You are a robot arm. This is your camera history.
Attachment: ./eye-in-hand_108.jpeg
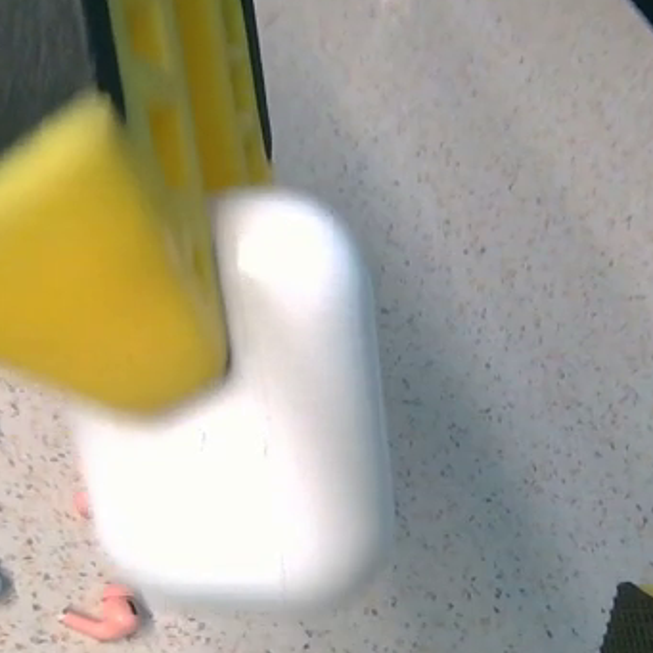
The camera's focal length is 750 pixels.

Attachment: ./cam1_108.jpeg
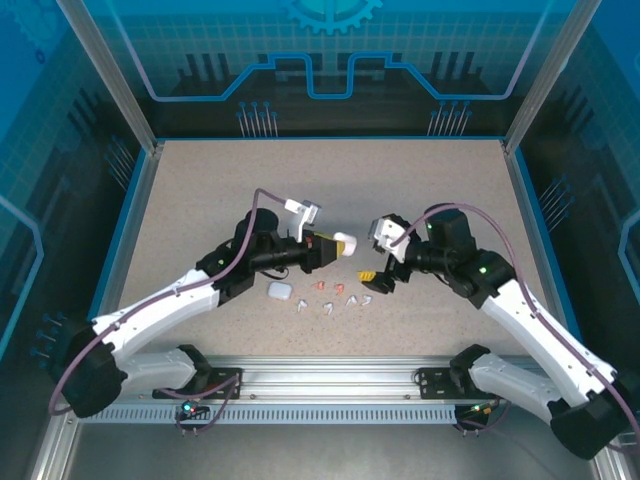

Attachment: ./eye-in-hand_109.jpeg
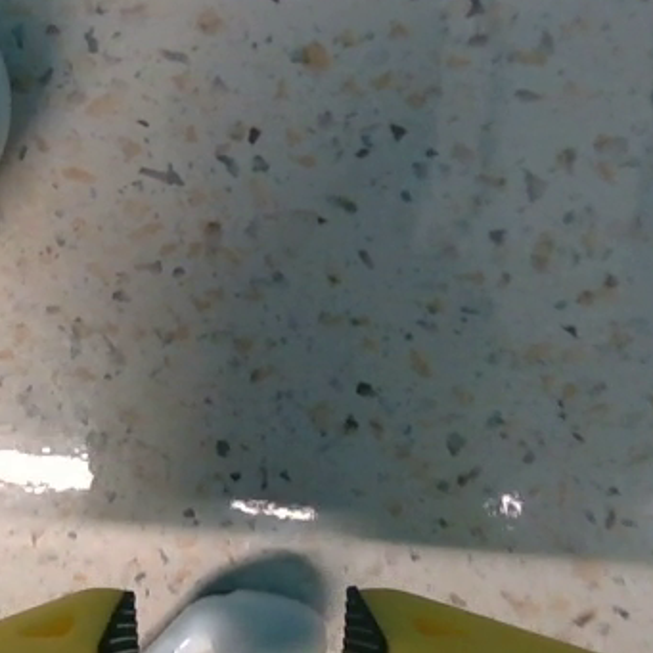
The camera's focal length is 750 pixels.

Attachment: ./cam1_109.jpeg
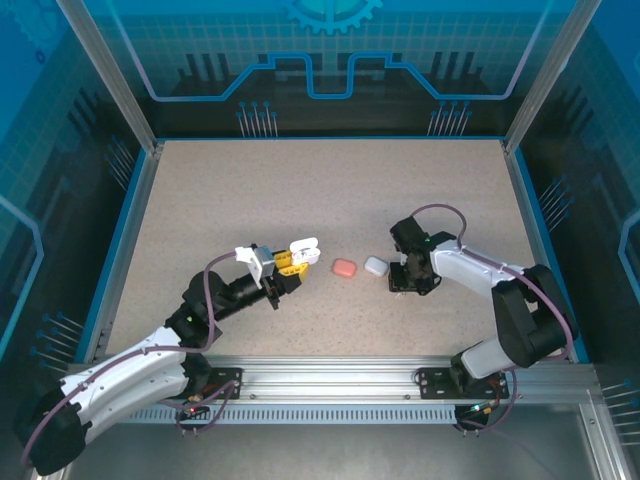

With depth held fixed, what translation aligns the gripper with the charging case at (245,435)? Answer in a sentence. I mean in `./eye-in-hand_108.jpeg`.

Shift it 0.1 cm right and 2.1 cm up.

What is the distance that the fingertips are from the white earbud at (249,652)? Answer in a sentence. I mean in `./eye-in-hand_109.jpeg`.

The fingertips are 1.1 cm from the white earbud at (249,652).

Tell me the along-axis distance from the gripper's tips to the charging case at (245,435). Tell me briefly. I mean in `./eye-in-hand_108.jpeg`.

The charging case at (245,435): 1.0 cm.

